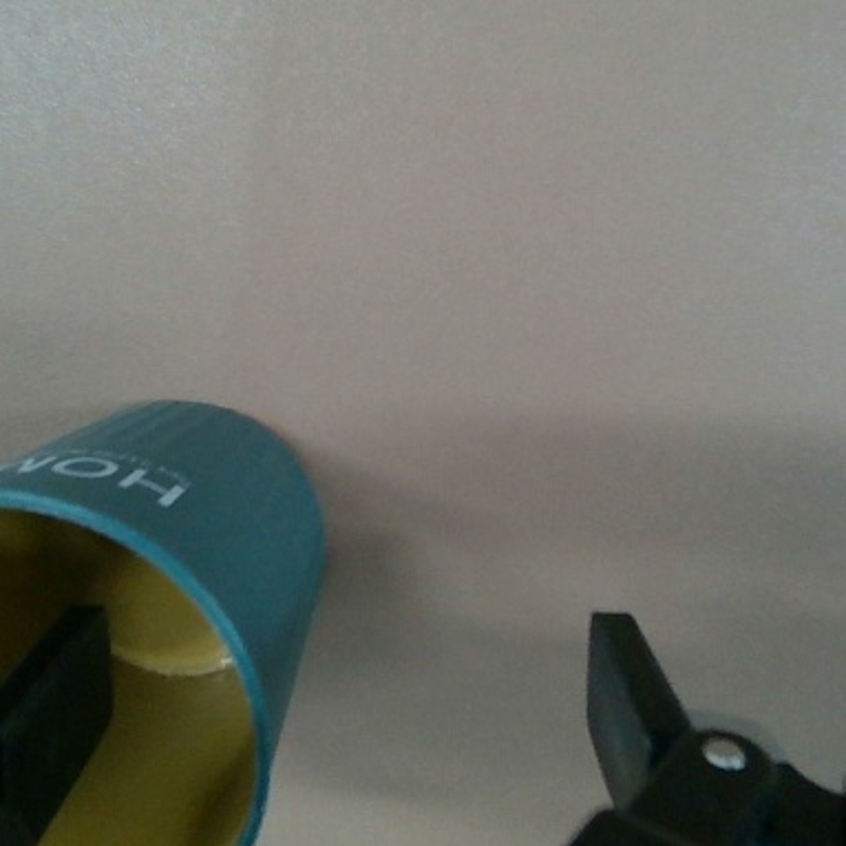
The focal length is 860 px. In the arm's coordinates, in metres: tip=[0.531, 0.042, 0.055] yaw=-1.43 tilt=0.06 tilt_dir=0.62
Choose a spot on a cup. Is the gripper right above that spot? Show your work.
Cup: pixel (177, 500)
Going straight down, the gripper lands at: (377, 539)
Offset right in the picture ≈ -0.032 m
Offset up in the picture ≈ 0.028 m
Picture right, in the arm's axes = (cos(yaw), sin(yaw)) = (cos(-1.43), sin(-1.43)) = (0.140, -0.990)
Picture up, in the arm's axes = (-sin(yaw), cos(yaw)) = (0.990, 0.140)
Move = offset right × picture right + offset up × picture up = -0.032 × (0.140, -0.990) + 0.028 × (0.990, 0.140) = (0.023, 0.036) m
New position = tip + move = (0.531, 0.042) + (0.023, 0.036) = (0.554, 0.078) m
Length of the move = √(0.023² + 0.036²) = 0.043 m
Lined up (within 0.02 m)? 0.043 ≥ 0.02, so no
